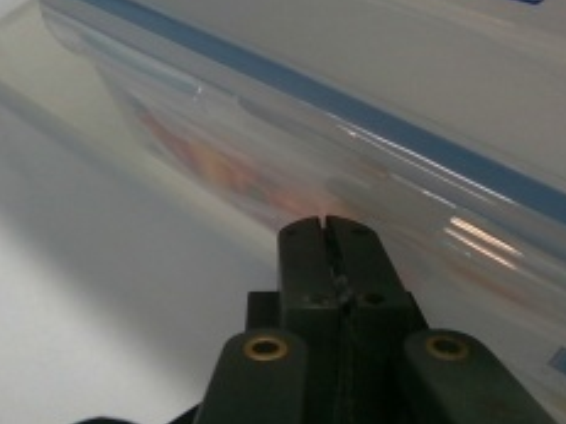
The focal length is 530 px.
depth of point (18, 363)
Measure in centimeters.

15.9 cm.

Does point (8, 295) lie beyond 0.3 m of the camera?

Nope.

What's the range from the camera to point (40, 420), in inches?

5.8 in.

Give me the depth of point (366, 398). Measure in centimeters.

7.9 cm.

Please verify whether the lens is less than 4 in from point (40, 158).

Nope.

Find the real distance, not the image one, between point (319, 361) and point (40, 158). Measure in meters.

0.166 m.

